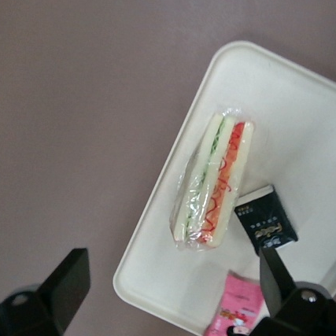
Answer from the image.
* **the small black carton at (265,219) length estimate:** 69 millimeters
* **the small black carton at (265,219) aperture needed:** 50 millimeters
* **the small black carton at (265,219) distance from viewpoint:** 344 millimeters
